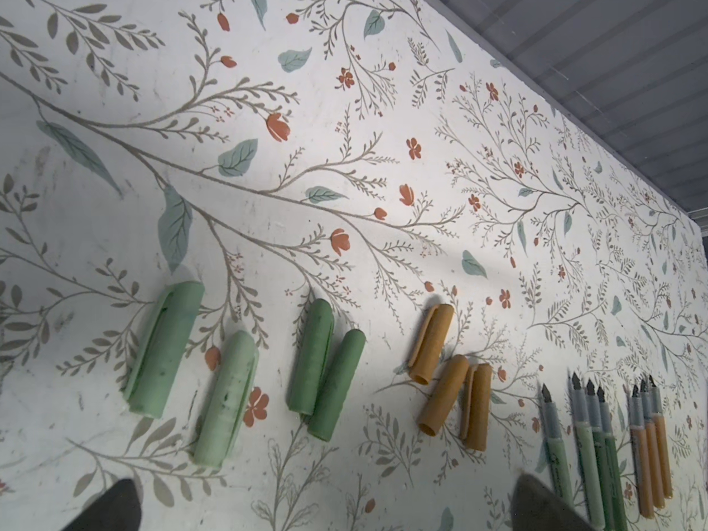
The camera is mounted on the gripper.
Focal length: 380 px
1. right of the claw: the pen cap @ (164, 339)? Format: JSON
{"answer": false}
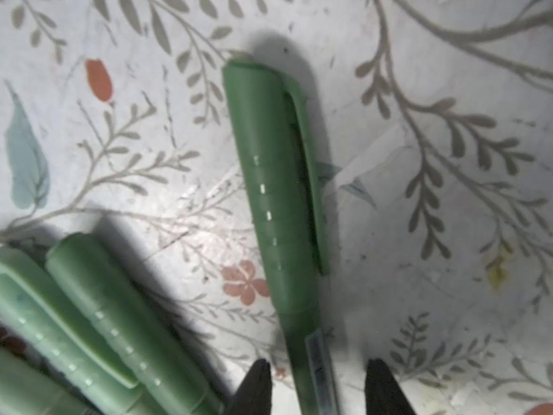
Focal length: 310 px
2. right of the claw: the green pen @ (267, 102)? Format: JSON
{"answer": false}
